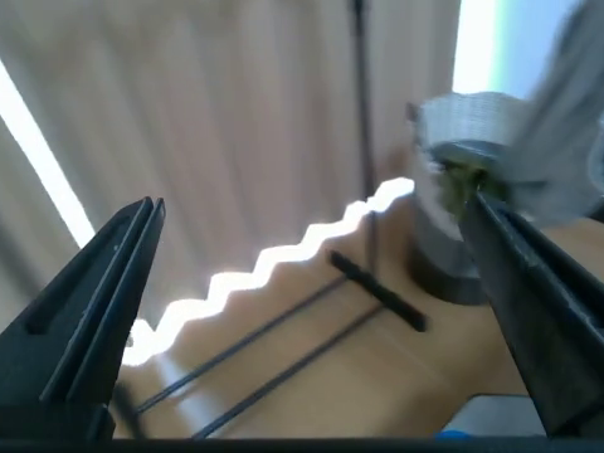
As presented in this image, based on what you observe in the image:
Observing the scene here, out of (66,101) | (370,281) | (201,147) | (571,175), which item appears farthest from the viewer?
(370,281)

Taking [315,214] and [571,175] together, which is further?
[315,214]

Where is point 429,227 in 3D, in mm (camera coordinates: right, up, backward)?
(304, 0, -1008)

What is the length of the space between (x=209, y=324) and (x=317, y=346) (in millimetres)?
325

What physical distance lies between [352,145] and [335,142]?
80 millimetres

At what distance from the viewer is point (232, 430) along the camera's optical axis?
92.3 centimetres

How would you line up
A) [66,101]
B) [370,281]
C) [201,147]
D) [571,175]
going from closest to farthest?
[571,175] < [66,101] < [201,147] < [370,281]

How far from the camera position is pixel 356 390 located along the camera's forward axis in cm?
97.7

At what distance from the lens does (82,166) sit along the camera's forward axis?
852mm

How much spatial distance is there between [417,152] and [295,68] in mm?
391

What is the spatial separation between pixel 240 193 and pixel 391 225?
0.558m

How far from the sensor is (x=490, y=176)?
77.5 centimetres

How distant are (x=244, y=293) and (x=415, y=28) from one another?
97.0 centimetres

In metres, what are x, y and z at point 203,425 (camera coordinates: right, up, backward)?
(-0.232, -0.464, -0.938)

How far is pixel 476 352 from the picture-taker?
40.44 inches

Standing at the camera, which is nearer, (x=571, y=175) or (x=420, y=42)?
(x=571, y=175)

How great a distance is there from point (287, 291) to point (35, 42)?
0.867 m

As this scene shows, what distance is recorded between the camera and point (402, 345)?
105.8cm

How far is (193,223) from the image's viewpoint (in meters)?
1.089

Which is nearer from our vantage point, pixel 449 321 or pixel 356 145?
pixel 449 321

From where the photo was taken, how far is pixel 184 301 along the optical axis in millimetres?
1179

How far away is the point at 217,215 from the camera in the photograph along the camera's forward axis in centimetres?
112.0

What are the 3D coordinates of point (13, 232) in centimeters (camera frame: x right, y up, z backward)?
(-61.9, -1.2, -83.5)
